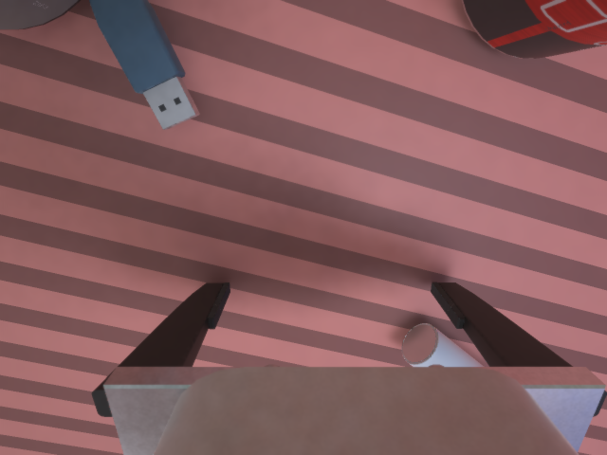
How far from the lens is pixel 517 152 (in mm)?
110

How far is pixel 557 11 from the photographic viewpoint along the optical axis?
67 millimetres

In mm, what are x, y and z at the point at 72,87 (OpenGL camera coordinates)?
(-74, 45, -100)

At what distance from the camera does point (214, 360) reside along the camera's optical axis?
141mm

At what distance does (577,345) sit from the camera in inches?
5.59

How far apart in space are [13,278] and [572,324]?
23.5 centimetres

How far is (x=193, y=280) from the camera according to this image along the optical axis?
4.95 inches

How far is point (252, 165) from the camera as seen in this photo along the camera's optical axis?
0.360 feet

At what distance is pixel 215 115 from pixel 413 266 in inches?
3.68

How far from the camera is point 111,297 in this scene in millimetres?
128

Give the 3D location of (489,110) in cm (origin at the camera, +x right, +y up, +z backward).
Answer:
(6.3, 3.9, -10.5)

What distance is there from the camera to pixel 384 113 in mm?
104

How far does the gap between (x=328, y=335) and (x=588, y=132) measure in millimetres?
122

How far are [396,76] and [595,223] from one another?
0.10 meters

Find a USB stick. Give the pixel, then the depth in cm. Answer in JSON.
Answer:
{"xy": [146, 57], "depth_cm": 9.0}
